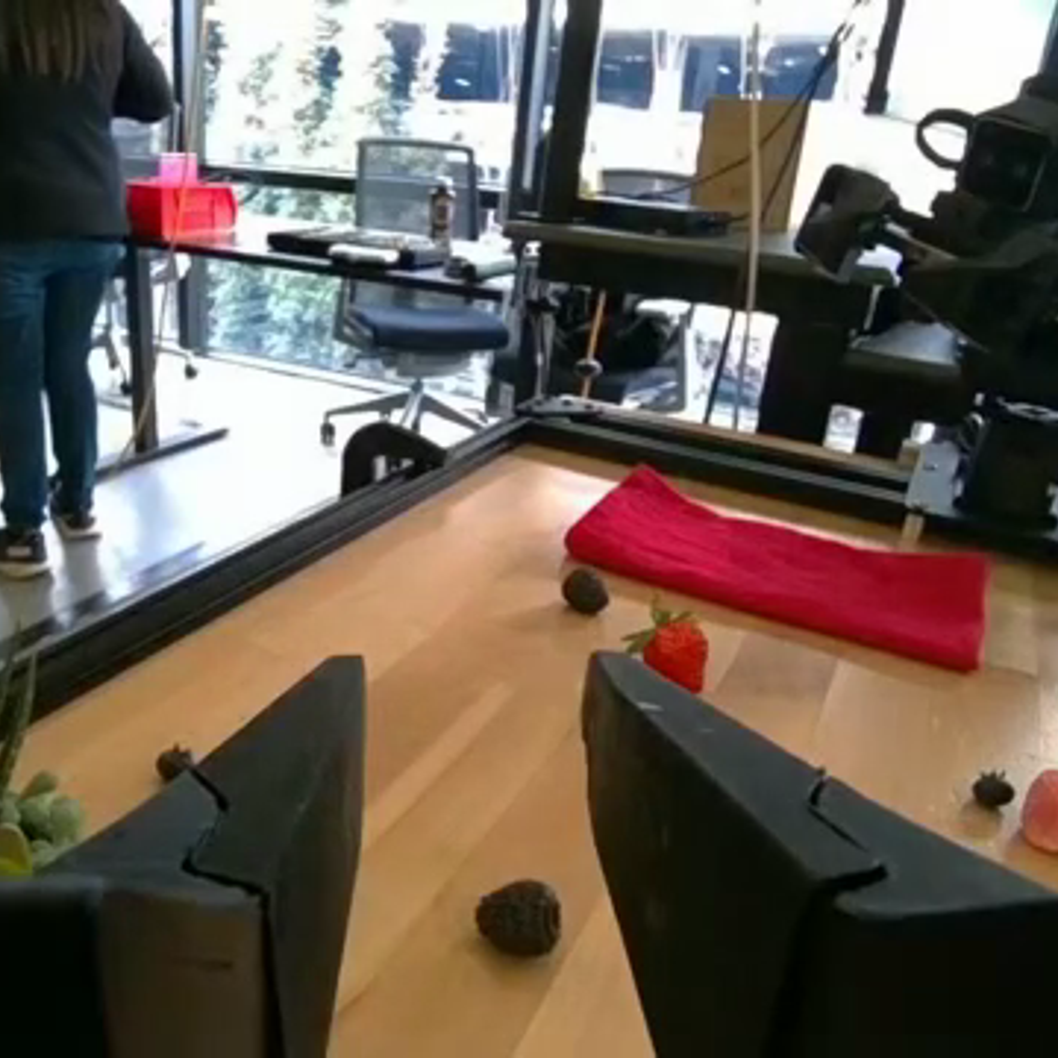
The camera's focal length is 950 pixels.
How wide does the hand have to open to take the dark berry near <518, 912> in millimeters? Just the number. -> 28
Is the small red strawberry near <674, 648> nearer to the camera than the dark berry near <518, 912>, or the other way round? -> dark berry
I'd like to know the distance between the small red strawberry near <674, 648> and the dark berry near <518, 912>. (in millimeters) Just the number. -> 195
